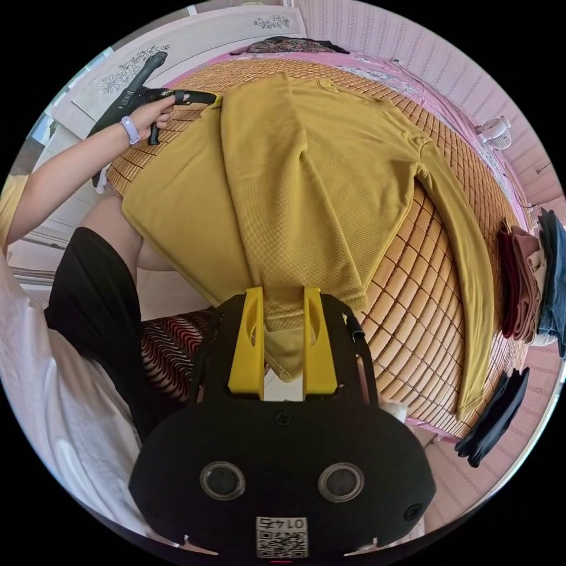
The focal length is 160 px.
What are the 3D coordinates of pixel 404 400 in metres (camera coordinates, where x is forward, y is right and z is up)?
(0.188, 0.195, -0.178)

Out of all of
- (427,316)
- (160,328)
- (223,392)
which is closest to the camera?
(223,392)

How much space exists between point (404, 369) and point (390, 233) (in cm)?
19.9

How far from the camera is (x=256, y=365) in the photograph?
0.219 ft

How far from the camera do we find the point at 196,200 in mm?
210

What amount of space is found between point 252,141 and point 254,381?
325 mm

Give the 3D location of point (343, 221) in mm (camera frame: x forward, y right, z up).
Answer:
(195, 77, 87)

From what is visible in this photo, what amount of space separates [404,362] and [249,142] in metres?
0.424

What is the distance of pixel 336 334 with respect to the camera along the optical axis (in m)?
0.080

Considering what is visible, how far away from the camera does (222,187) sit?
20.8 cm

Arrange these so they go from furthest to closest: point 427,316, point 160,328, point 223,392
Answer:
point 160,328, point 427,316, point 223,392

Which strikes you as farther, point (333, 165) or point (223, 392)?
point (333, 165)

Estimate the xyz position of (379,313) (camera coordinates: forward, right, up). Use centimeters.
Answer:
(19.5, 12.7, -3.2)

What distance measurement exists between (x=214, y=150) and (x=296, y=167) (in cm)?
16.2

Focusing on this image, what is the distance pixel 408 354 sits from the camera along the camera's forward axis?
0.620ft

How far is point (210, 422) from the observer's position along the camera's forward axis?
42mm

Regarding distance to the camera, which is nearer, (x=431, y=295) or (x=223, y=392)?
(x=223, y=392)

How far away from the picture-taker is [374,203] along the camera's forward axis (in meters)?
0.197

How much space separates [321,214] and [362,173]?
0.375 feet

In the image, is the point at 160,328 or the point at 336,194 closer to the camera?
the point at 336,194

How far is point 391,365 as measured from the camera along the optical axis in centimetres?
19.1

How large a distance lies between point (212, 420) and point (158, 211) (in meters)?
0.305

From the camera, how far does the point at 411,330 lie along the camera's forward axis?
0.626 ft
